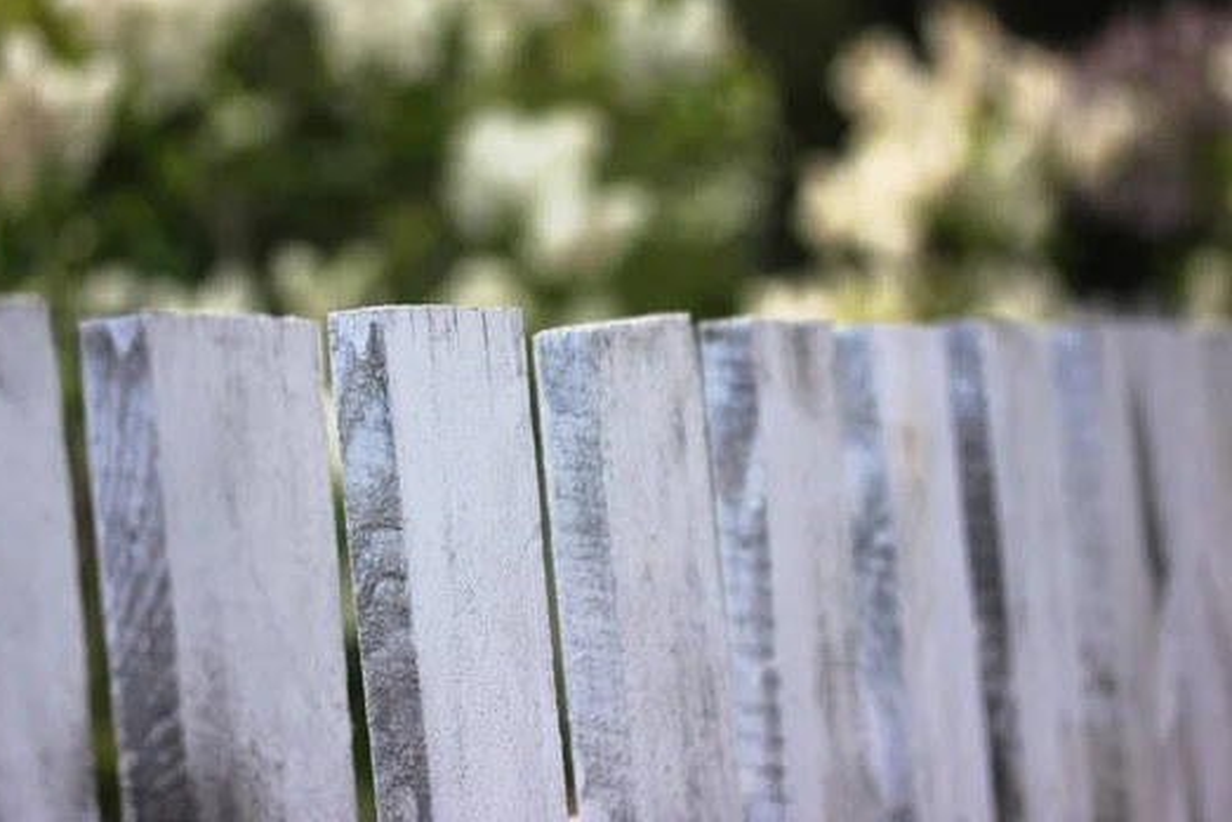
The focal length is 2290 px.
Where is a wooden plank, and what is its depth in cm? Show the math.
Location: (877, 575)
Edges: (853, 330), (896, 816)
Size in pixels = sqrt((896 - 853)**2 + (816 - 330)**2) = 488 px
Physical size ~ 26.0 cm
Depth = focal length * physical size / size in pixels = 2290 * 26.0 / 488 = 122.0 cm
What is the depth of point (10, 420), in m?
1.020
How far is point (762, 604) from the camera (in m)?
1.150
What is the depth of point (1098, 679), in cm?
136.1
